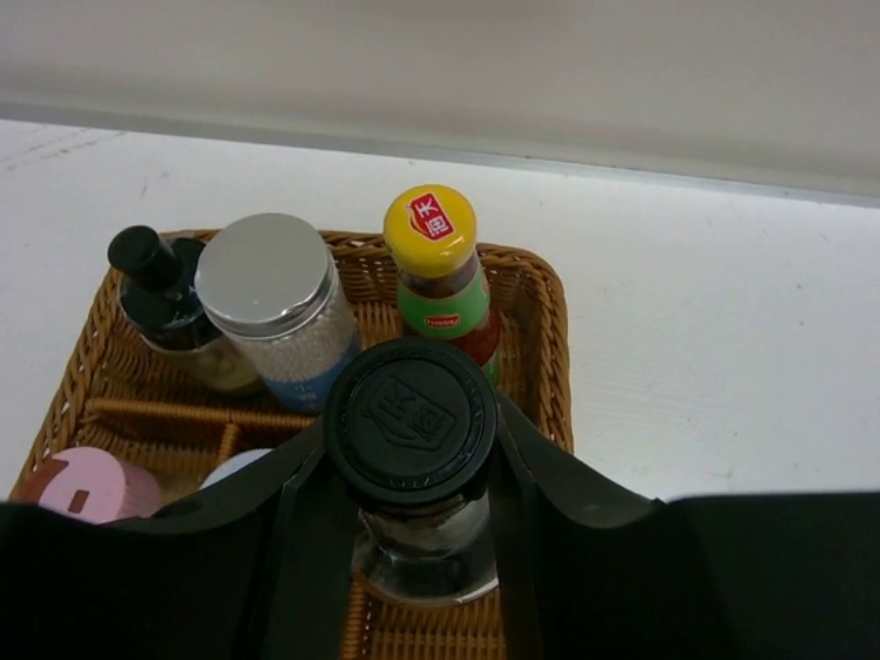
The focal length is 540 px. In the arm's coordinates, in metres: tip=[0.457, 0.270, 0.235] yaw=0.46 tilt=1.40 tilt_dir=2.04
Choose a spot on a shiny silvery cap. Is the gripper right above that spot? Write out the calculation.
Shiny silvery cap: pixel (264, 275)
Going straight down, the gripper lands at: (424, 404)
Offset right in the image: about -0.071 m
Offset up in the image: about 0.078 m
Image right, in the arm's axes = (cos(yaw), sin(yaw)) = (cos(0.46), sin(0.46)) = (0.896, 0.444)
Image up, in the arm's axes = (-sin(yaw), cos(yaw)) = (-0.444, 0.896)
Move = offset right * image right + offset up * image up = -0.071 * (0.896, 0.444) + 0.078 * (-0.444, 0.896) = (-0.098, 0.038) m
New position = tip + move = (0.457, 0.270) + (-0.098, 0.038) = (0.359, 0.308) m
Length of the move = sqrt((-0.098)^2 + 0.038^2) = 0.105 m
Lined up (within 0.02 m)? 0.105 >= 0.02, so no
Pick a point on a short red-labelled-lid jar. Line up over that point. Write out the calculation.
Short red-labelled-lid jar: pixel (444, 299)
Going straight down, the gripper lands at: (424, 404)
Offset right in the image: about 0.006 m
Offset up in the image: about 0.059 m
Image right, in the arm's axes = (cos(yaw), sin(yaw)) = (cos(0.46), sin(0.46)) = (0.896, 0.444)
Image up, in the arm's axes = (-sin(yaw), cos(yaw)) = (-0.444, 0.896)
Move = offset right * image right + offset up * image up = 0.006 * (0.896, 0.444) + 0.059 * (-0.444, 0.896) = (-0.021, 0.056) m
New position = tip + move = (0.457, 0.270) + (-0.021, 0.056) = (0.436, 0.326) m
Length of the move = sqrt((-0.021)^2 + 0.056^2) = 0.060 m
Lined up to begin with (within 0.02 m)? 0.060 >= 0.02, so no
